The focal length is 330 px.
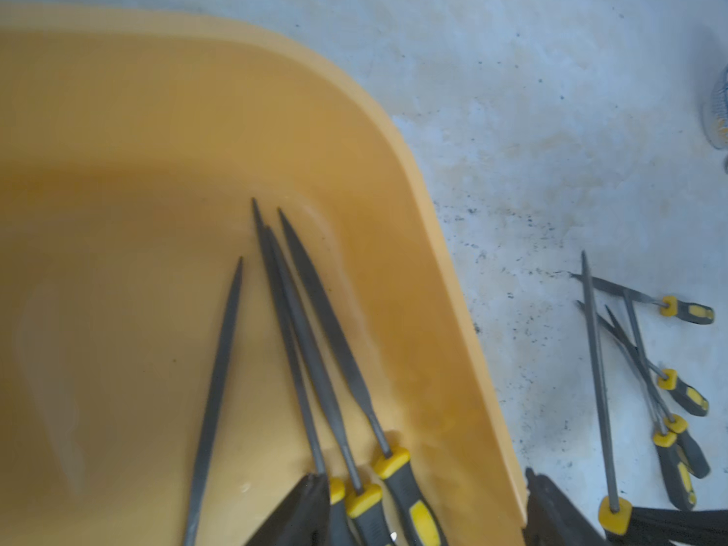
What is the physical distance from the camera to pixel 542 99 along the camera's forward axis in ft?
0.76

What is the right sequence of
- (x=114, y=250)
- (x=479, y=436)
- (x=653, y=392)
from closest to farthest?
(x=479, y=436)
(x=114, y=250)
(x=653, y=392)

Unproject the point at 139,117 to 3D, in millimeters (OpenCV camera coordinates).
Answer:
(-62, -41, 106)

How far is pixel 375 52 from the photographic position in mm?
185

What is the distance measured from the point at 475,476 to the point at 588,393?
0.486ft

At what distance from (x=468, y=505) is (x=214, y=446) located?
0.338 feet

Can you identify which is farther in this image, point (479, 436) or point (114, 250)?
point (114, 250)

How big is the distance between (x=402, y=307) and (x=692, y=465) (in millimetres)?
303

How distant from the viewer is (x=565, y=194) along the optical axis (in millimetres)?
228

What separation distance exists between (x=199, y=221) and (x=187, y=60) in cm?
6.0

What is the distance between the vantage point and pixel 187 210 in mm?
139

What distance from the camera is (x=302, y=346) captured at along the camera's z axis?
144 millimetres

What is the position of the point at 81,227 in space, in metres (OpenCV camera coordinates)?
(-0.094, -0.014, 0.128)

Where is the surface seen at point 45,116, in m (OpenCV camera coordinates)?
(-0.078, -0.036, 0.096)

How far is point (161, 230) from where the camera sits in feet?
0.44

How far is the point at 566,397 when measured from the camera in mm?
201

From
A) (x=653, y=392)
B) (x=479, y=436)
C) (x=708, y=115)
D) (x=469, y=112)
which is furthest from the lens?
(x=708, y=115)

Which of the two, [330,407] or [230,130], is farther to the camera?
[330,407]

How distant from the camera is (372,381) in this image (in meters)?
0.15

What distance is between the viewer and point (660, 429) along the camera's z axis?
233mm

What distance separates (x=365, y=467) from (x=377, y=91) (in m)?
0.18

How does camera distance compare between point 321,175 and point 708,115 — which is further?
point 708,115

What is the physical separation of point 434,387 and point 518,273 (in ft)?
0.37
